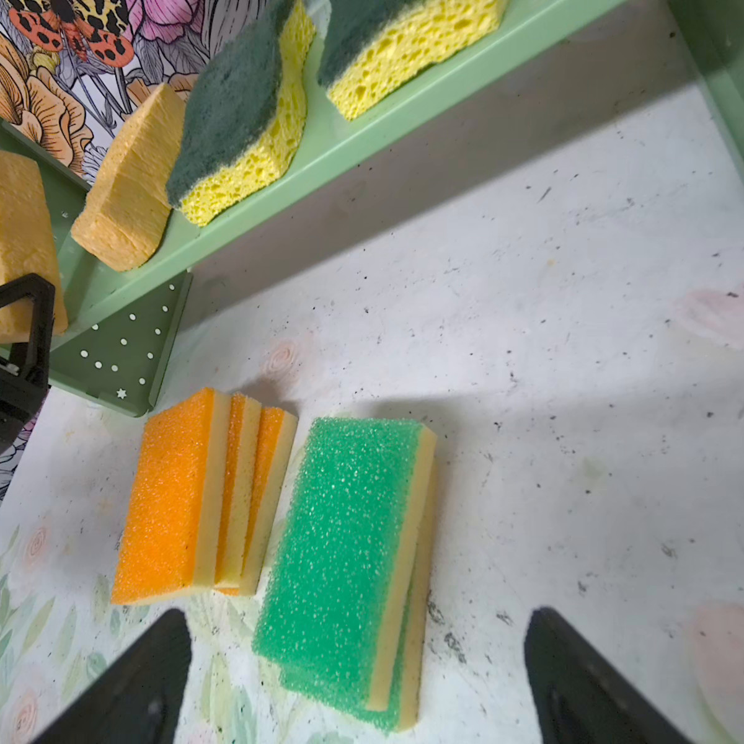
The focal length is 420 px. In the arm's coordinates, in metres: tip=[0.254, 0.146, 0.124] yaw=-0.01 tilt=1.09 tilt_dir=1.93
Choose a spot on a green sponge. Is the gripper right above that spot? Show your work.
Green sponge: at (329, 626)
Spot straight below the gripper: (510, 635)
Gap right in the picture ≈ -0.065 m
Gap up in the picture ≈ 0.003 m
Picture right, in the arm's axes = (cos(yaw), sin(yaw)) = (cos(-0.01), sin(-0.01)) = (1.000, -0.010)
Picture up, in the arm's axes = (-sin(yaw), cos(yaw)) = (0.010, 1.000)
Move = gap right × picture right + gap up × picture up = -0.065 × (1.000, -0.010) + 0.003 × (0.010, 1.000) = (-0.065, 0.004) m
New position = tip + move = (0.254, 0.146) + (-0.065, 0.004) = (0.189, 0.150) m
Length of the move = √((-0.065)² + 0.004²) = 0.065 m
Lined up (within 0.02 m)? 0.065 ≥ 0.02, so no
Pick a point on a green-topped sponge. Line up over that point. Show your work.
Green-topped sponge: at (247, 104)
Spot straight below the gripper: (510, 635)
Gap right in the picture ≈ -0.034 m
Gap up in the picture ≈ 0.187 m
Picture right, in the arm's axes = (cos(yaw), sin(yaw)) = (cos(-0.01), sin(-0.01)) = (1.000, -0.010)
Picture up, in the arm's axes = (-sin(yaw), cos(yaw)) = (0.010, 1.000)
Move = gap right × picture right + gap up × picture up = -0.034 × (1.000, -0.010) + 0.187 × (0.010, 1.000) = (-0.032, 0.187) m
New position = tip + move = (0.254, 0.146) + (-0.032, 0.187) = (0.222, 0.333) m
Length of the move = √((-0.032)² + 0.187²) = 0.190 m
Already lined up (within 0.02 m)? 0.190 ≥ 0.02, so no
